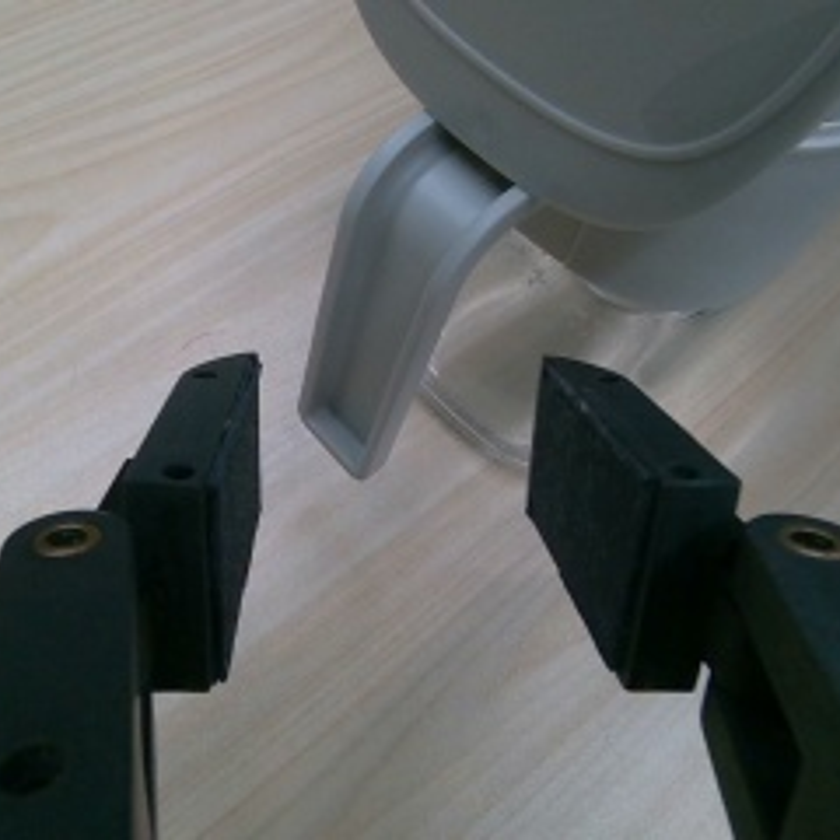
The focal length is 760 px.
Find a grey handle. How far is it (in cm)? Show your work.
Position in the image: (435, 204)
Endpoints: (329, 260), (443, 328)
Size in the image = √((443 − 329)² + (328 − 260)²) = 133 px
Actual size ≈ 2.2 cm
Depth = focal length × actual size ÷ size in the image = 760 × 2.2 ÷ 133 = 12.6 cm
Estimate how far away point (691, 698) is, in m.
0.166
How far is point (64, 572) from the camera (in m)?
0.071
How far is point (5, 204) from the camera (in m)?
0.215
